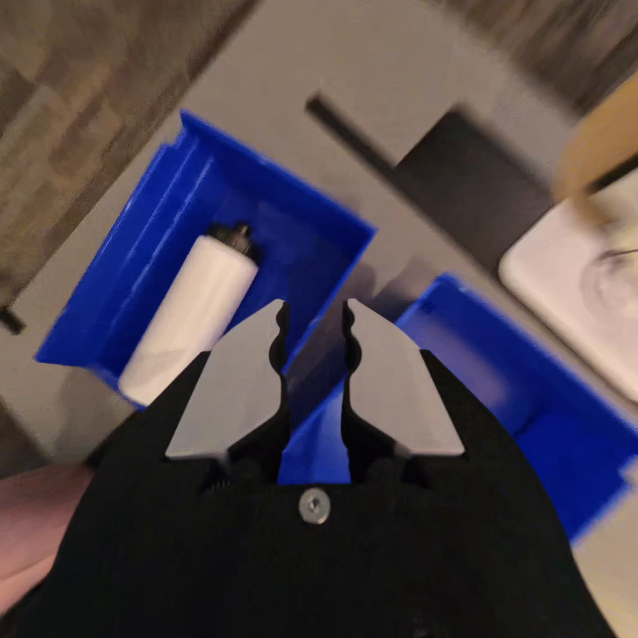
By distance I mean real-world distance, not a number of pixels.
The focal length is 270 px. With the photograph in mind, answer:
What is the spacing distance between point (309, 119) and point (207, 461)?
39.0 centimetres

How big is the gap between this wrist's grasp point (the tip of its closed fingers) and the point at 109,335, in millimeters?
295

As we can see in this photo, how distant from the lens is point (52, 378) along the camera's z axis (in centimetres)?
37.2

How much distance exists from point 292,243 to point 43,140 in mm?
1669

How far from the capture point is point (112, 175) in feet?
3.84

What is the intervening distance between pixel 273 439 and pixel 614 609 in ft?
1.60

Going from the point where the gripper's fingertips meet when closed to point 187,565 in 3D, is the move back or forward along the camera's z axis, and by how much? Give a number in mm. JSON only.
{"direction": "back", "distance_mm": 103}

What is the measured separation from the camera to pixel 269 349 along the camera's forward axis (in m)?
0.10

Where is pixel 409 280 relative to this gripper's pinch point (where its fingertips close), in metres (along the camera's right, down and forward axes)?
(0.109, -0.039, 0.174)

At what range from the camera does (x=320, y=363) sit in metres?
0.33

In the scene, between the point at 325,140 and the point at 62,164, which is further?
the point at 62,164

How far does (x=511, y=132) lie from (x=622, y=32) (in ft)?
4.28

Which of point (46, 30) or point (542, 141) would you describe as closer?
point (542, 141)

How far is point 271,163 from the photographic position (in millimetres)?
231

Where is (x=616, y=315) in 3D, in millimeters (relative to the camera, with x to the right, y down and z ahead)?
(319, -4, 287)

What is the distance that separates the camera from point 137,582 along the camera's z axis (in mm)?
41

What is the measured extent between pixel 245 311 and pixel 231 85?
291 mm

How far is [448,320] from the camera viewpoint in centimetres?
30.7

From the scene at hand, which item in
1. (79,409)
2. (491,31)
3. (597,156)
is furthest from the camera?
(491,31)

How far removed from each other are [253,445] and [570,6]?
170.4cm

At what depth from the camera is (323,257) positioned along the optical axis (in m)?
0.33

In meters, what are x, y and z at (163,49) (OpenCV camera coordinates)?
(-0.665, -1.153, 1.146)

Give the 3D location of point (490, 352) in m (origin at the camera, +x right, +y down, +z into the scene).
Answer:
(0.187, 0.036, 0.292)

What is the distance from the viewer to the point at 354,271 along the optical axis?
1.073ft

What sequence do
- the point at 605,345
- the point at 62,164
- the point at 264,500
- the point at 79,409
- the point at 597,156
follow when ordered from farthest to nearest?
the point at 62,164, the point at 79,409, the point at 605,345, the point at 597,156, the point at 264,500

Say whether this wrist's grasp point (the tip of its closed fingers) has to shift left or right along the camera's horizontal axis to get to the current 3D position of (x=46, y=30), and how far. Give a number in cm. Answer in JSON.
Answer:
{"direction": "left", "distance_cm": 124.4}

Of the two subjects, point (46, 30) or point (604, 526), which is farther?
point (46, 30)
